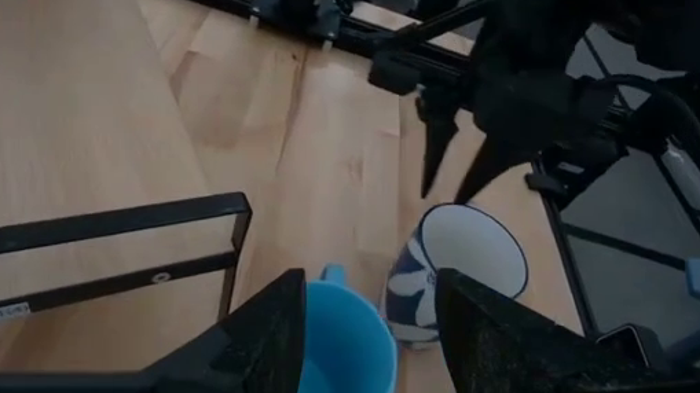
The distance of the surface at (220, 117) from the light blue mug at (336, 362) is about 29.7 centimeters.
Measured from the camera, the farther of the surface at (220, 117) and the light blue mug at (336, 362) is the surface at (220, 117).
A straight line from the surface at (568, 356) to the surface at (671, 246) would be 268.7 centimeters long.
